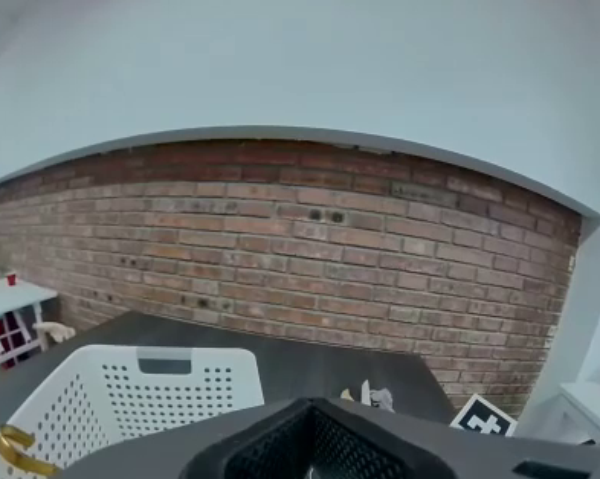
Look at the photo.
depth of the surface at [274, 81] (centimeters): 63.0
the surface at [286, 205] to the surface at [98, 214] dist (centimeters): 86.1
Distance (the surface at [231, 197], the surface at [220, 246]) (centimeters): 17.4
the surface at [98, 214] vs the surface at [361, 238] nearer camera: surface at [361, 238]
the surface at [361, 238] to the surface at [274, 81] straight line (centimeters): 54.5
